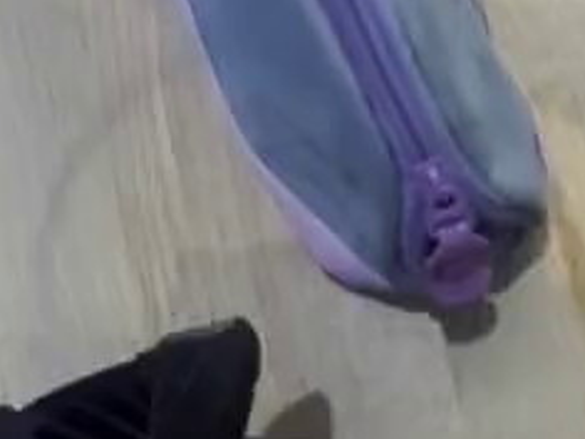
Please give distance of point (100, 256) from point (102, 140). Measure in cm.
4.0
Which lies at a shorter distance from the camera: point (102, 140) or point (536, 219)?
point (536, 219)
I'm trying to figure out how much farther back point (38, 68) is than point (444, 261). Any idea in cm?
9.8
